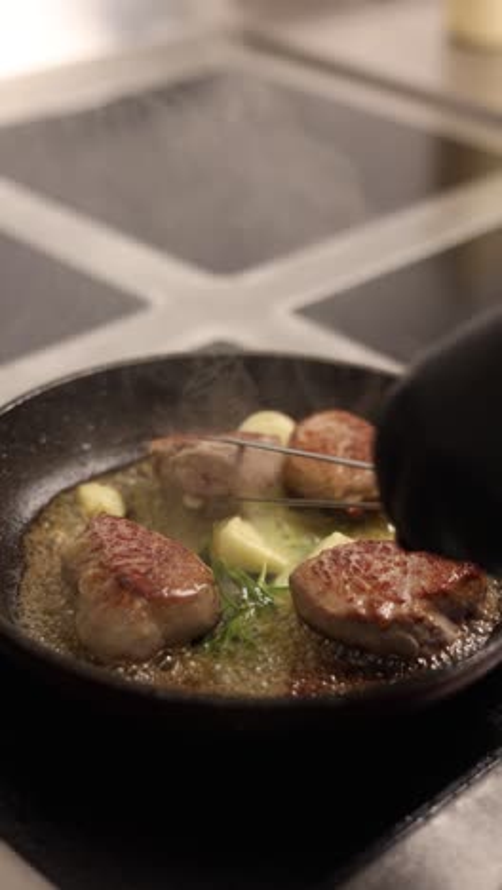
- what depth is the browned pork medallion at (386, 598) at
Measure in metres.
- It's about 0.885 metres away.
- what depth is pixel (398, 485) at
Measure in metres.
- It's about 0.738 metres away.
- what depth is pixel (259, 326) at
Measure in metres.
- It's about 1.271 metres away.
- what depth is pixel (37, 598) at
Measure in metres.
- It's about 0.936 metres away.
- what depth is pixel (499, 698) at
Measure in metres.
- It's about 0.927 metres away.
